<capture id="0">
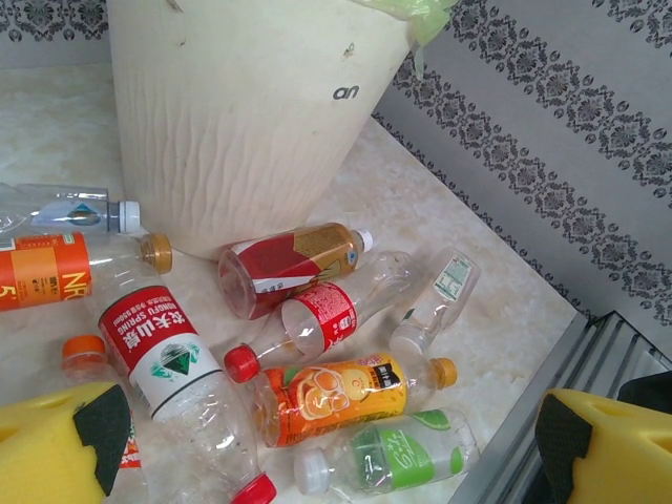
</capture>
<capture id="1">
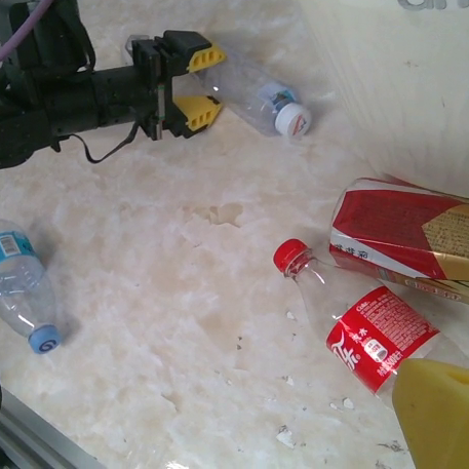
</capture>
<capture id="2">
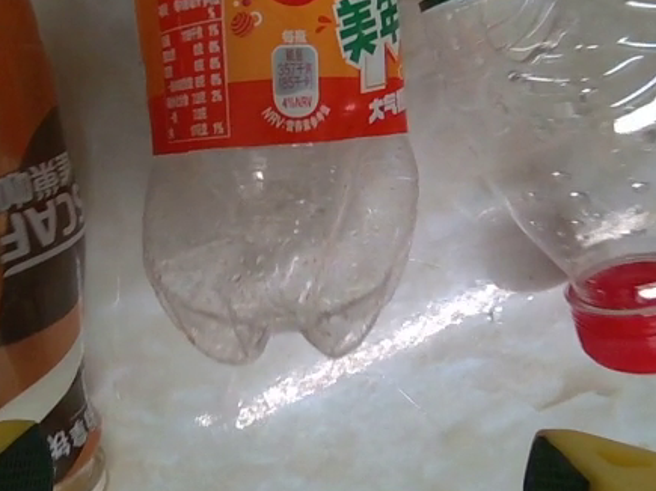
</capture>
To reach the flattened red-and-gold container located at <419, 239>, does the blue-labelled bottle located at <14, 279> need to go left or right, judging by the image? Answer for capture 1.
right

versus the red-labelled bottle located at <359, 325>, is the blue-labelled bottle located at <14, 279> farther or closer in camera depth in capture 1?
farther

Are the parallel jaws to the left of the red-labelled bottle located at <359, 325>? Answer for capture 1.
yes

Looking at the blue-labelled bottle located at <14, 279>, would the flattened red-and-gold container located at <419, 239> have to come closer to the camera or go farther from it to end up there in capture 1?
farther

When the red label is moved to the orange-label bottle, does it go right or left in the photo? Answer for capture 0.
left

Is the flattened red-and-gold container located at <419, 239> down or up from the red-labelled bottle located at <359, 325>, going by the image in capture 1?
up

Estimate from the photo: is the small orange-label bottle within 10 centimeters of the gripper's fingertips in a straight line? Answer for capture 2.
yes

